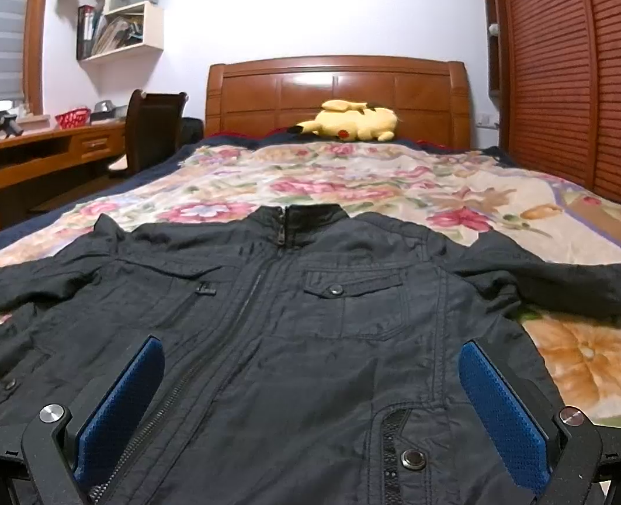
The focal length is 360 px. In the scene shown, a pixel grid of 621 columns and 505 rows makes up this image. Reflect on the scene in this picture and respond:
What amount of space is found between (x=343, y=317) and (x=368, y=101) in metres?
1.655

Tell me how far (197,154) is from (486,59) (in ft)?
5.469

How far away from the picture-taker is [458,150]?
1639mm

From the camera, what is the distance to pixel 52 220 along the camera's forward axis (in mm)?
715

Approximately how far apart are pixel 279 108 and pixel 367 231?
4.964ft

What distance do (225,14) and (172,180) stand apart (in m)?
1.298

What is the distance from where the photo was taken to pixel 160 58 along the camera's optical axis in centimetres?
186.3

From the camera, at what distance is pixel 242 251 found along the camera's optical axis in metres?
0.495

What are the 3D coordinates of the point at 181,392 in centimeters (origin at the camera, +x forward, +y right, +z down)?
(21.8, -8.6, 9.5)

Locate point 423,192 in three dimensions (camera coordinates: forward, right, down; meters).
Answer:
(0.891, 0.294, -0.155)

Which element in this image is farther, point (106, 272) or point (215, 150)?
point (215, 150)

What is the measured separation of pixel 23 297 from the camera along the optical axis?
333 millimetres

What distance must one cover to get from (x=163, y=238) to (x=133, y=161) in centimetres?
95.3

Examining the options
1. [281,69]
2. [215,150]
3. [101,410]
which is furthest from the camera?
[281,69]

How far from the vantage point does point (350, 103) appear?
1659 mm

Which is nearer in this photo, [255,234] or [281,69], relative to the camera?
[255,234]

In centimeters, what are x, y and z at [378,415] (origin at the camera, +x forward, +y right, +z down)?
(20.5, 4.2, 10.2)

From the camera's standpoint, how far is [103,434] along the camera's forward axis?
0.067 metres

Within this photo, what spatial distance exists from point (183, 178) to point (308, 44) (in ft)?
3.829

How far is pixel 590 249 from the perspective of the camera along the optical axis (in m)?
0.438

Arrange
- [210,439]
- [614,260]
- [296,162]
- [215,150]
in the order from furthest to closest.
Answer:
[215,150] > [296,162] > [614,260] > [210,439]

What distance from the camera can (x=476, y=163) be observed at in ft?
4.235

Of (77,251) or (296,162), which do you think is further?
(296,162)
